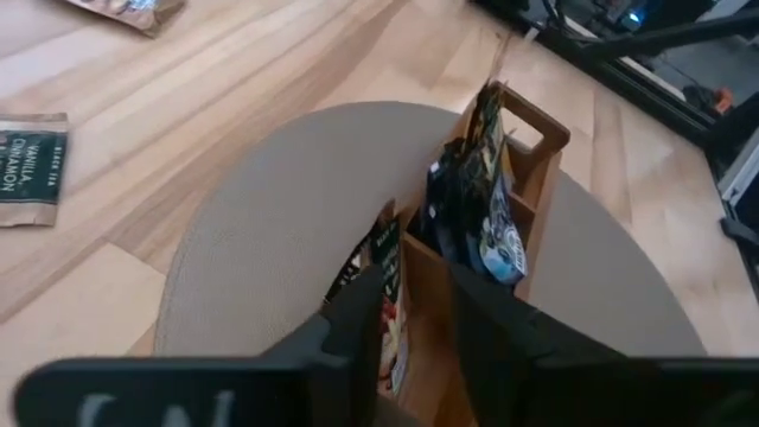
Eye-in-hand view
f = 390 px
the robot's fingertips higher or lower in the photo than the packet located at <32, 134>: Lower
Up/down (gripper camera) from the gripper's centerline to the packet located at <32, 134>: Up
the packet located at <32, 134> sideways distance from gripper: 18.4 centimetres to the left
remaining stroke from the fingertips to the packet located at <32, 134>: 9.4 centimetres
